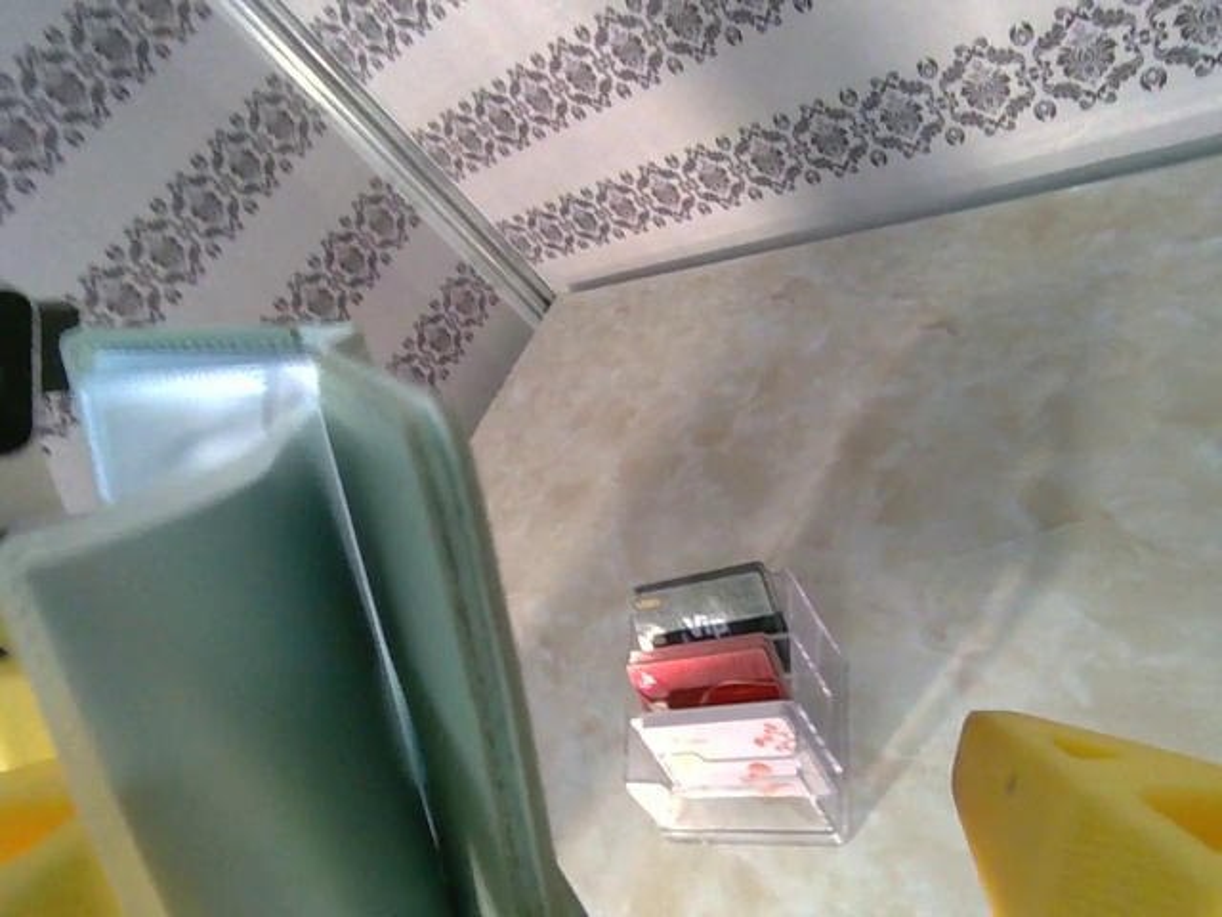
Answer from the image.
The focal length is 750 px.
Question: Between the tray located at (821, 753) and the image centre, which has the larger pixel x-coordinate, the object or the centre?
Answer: the object

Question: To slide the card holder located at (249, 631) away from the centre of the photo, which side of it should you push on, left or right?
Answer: right

